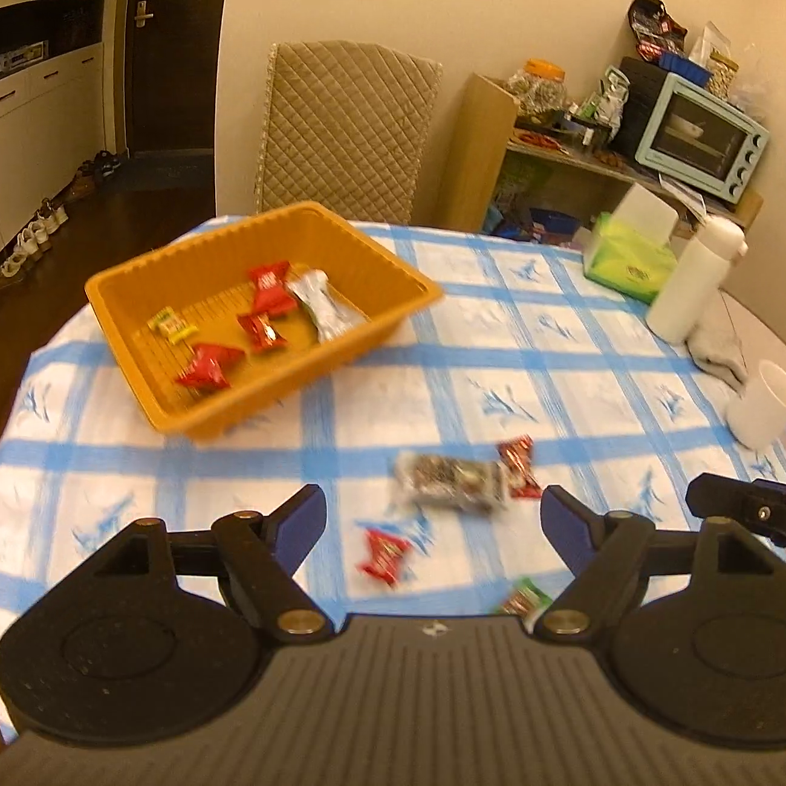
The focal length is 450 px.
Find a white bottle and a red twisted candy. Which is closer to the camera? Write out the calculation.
White bottle: pixel (691, 282), depth: about 50.5 cm
Red twisted candy: pixel (519, 467), depth: about 35.4 cm
Depths: 35.4 < 50.5
Answer: red twisted candy
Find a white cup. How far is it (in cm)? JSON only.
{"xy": [763, 402], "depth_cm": 41.4}
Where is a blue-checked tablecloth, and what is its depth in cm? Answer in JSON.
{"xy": [567, 387], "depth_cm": 45.4}
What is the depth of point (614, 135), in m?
1.088
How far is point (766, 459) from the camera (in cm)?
44.9
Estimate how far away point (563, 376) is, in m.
0.465
